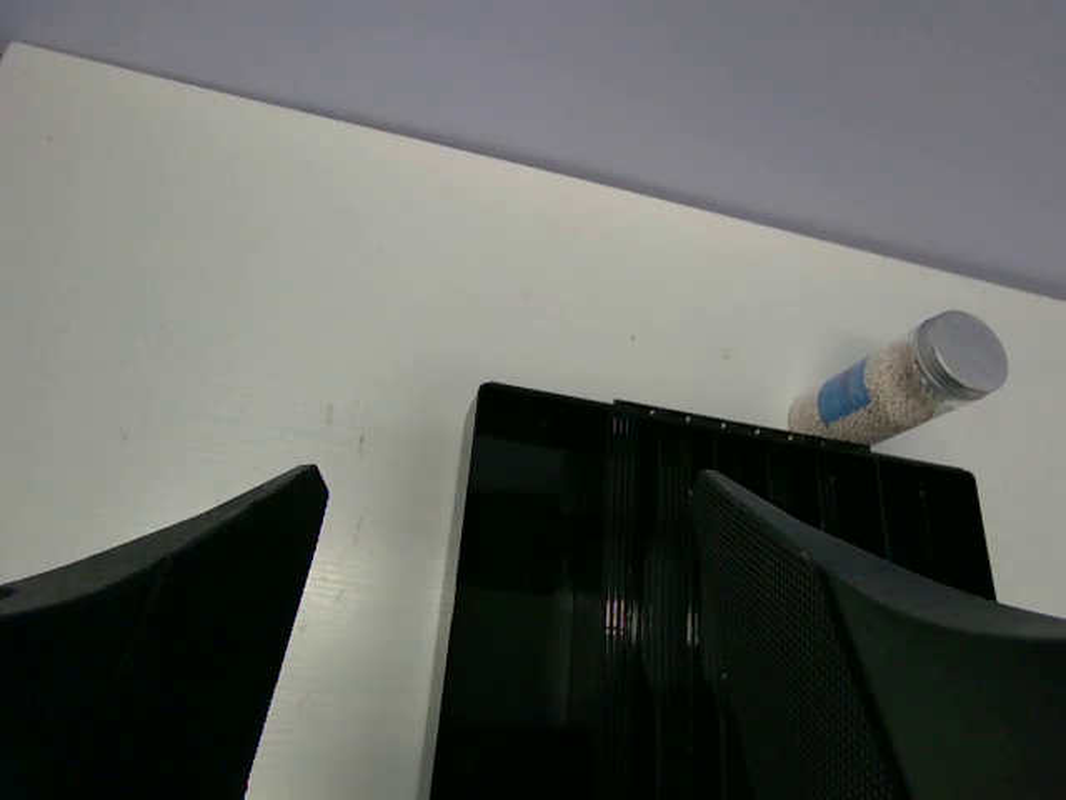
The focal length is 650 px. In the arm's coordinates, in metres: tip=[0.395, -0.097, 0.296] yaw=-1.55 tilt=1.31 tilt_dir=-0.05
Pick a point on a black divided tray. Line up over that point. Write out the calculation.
Black divided tray: pixel (578, 695)
Spot straight below the gripper: (403, 615)
Gap right in the image ~ 0.111 m
Gap up in the image ~ -0.044 m
Image right, in the arm's axes = (cos(yaw), sin(yaw)) = (cos(-1.55), sin(-1.55)) = (0.021, -1.000)
Image up, in the arm's axes = (-sin(yaw), cos(yaw)) = (1.000, 0.021)
Move = gap right * image right + gap up * image up = 0.111 * (0.021, -1.000) + (-0.044) * (1.000, 0.021) = (-0.042, -0.112) m
Target = tip + move = (0.395, -0.097) + (-0.042, -0.112) = (0.353, -0.209) m
Length of the move = sqrt((-0.042)**2 + (-0.112)**2) = 0.120 m
Lined up before the move (within 0.02 m)? 0.120 >= 0.02, so no
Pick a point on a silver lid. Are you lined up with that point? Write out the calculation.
Silver lid: pixel (960, 350)
Spot straight below the gripper: (403, 615)
Gap right in the image ~ 0.310 m
Gap up in the image ~ 0.152 m
Image right, in the arm's axes = (cos(yaw), sin(yaw)) = (cos(-1.55), sin(-1.55)) = (0.021, -1.000)
Image up, in the arm's axes = (-sin(yaw), cos(yaw)) = (1.000, 0.021)
Move = gap right * image right + gap up * image up = 0.310 * (0.021, -1.000) + 0.152 * (1.000, 0.021) = (0.159, -0.307) m
Target = tip + move = (0.395, -0.097) + (0.159, -0.307) = (0.554, -0.404) m
Length of the move = sqrt(0.159**2 + (-0.307)**2) = 0.346 m
Lined up (within 0.02 m)? 0.346 >= 0.02, so no
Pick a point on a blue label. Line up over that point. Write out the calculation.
Blue label: pixel (841, 395)
Spot straight below the gripper: (403, 615)
Gap right in the image ~ 0.293 m
Gap up in the image ~ 0.157 m
Image right, in the arm's axes = (cos(yaw), sin(yaw)) = (cos(-1.55), sin(-1.55)) = (0.021, -1.000)
Image up, in the arm's axes = (-sin(yaw), cos(yaw)) = (1.000, 0.021)
Move = gap right * image right + gap up * image up = 0.293 * (0.021, -1.000) + 0.157 * (1.000, 0.021) = (0.163, -0.290) m
Target = tip + move = (0.395, -0.097) + (0.163, -0.290) = (0.558, -0.387) m
Length of the move = sqrt(0.163**2 + (-0.290)**2) = 0.333 m
Lined up before the move (within 0.02 m)? 0.333 >= 0.02, so no
